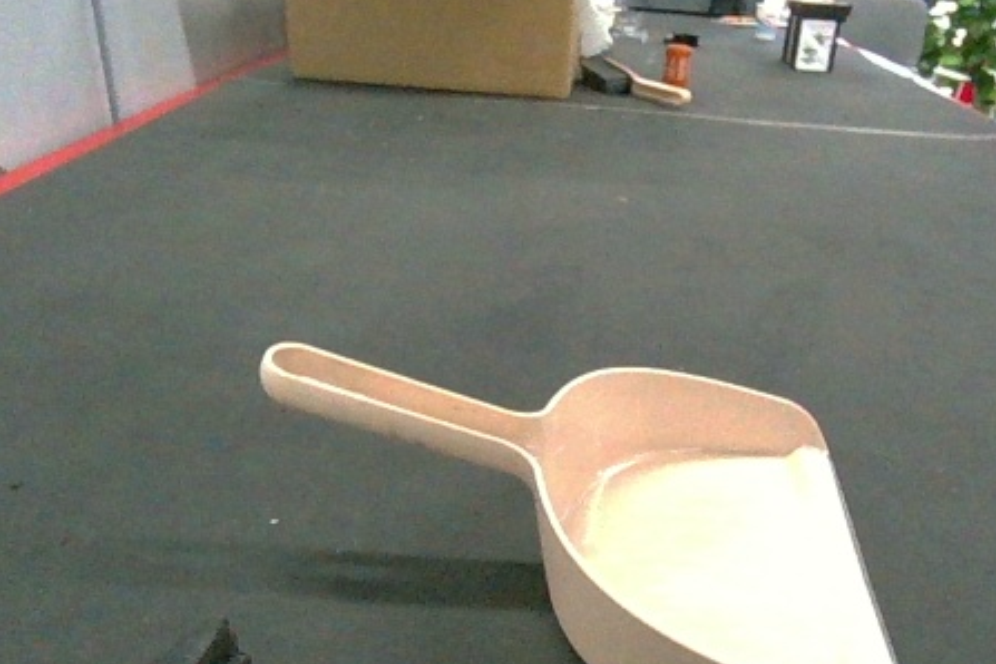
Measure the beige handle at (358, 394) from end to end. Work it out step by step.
Actual size: about 12.1 cm
Opposite edges: (260, 364), (527, 446)
Size in the image = sqrt((527 - 260)^2 + (446 - 364)^2) = 279 px
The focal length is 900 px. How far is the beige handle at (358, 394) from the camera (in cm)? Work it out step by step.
Distance from the camera = focal length * actual size / size in the image = 900 * 12.1 / 279 = 39.0 cm
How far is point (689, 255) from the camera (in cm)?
84.1
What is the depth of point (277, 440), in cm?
51.1
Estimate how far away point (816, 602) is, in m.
0.41
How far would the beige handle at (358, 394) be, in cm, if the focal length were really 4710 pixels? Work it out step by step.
Distance from the camera = focal length * actual size / size in the image = 4710 * 12.1 / 279 = 204.3 cm
